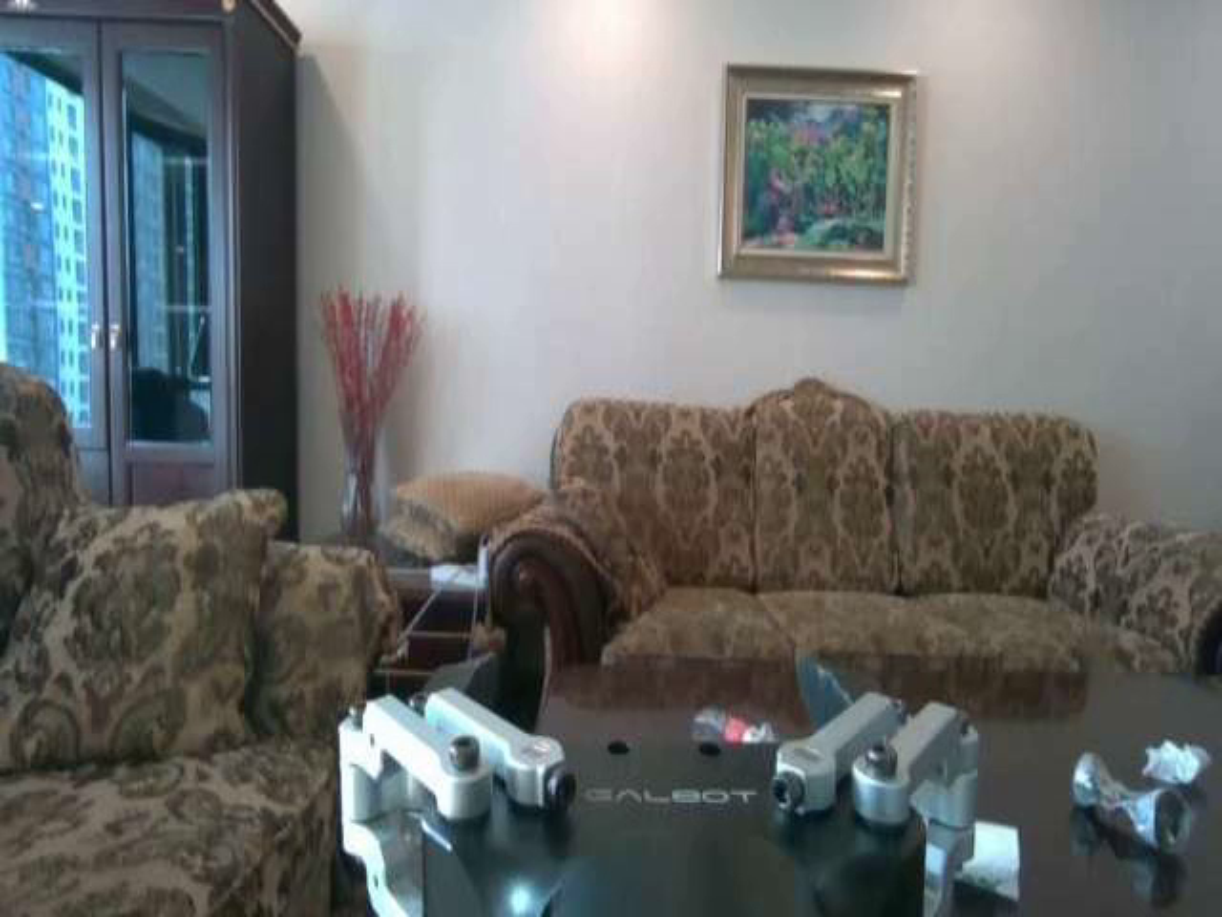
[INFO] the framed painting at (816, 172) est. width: 0.81 m
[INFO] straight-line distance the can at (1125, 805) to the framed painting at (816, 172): 2.24 m
